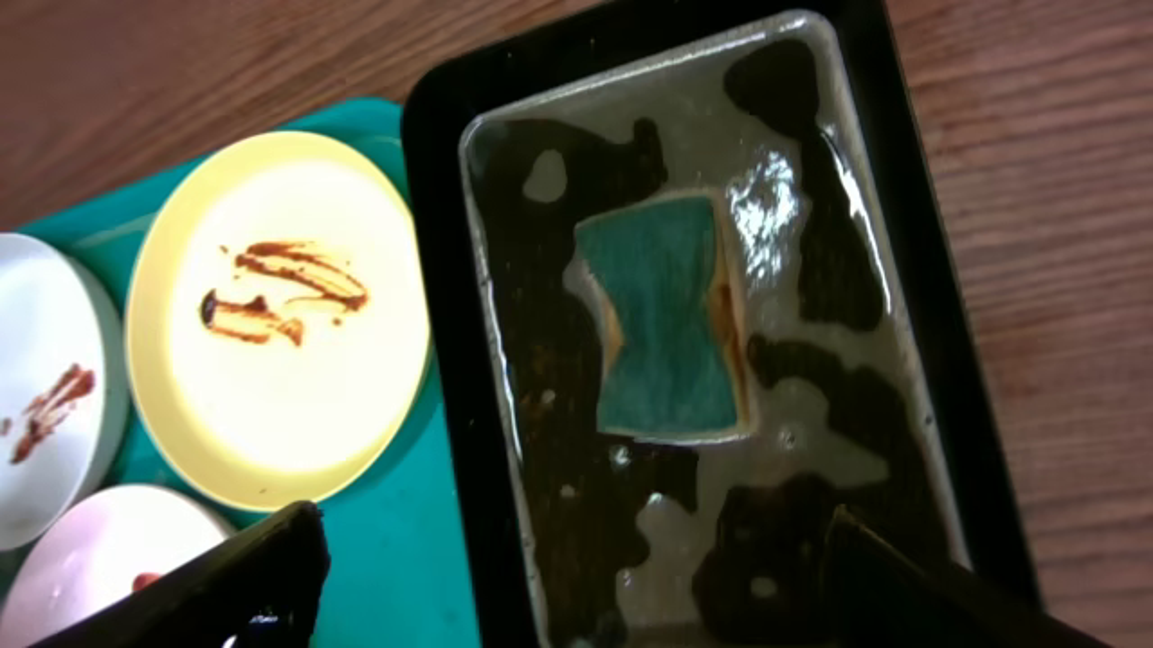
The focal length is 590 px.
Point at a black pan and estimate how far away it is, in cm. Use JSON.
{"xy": [451, 215], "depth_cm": 26.5}
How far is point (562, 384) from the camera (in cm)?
25.8
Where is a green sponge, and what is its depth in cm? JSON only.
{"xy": [667, 323], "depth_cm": 22.1}
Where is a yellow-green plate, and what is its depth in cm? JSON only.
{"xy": [280, 315], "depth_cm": 30.5}
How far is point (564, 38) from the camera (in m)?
0.237
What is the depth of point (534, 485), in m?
0.258
